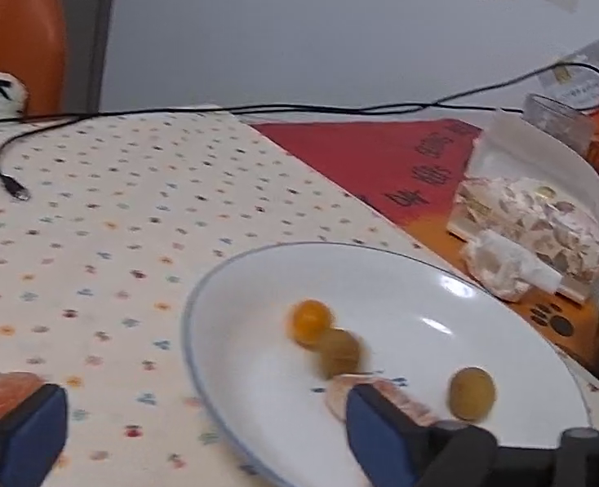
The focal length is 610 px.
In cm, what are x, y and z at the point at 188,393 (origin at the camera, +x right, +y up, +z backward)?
(-5.2, -7.2, -28.0)

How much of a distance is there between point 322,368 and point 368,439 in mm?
174

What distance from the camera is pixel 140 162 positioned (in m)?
0.486

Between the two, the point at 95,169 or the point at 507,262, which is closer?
the point at 507,262

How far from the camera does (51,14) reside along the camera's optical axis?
756mm

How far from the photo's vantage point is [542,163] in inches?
18.58

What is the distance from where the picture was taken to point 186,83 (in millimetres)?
1515

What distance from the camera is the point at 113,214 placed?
1.323 ft

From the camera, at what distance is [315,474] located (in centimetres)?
24.9

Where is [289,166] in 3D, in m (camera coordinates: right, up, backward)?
(-0.009, 0.072, -0.563)

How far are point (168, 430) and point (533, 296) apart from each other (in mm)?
325

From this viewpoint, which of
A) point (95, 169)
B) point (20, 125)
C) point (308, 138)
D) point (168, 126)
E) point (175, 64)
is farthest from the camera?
point (175, 64)

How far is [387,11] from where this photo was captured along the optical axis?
41.23 inches

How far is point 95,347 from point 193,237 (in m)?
0.134

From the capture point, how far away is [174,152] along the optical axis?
52.6cm

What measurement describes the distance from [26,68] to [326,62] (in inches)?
23.98

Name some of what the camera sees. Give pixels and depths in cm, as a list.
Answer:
- table (53, 213): 39.4 cm

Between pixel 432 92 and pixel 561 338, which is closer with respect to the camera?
pixel 561 338
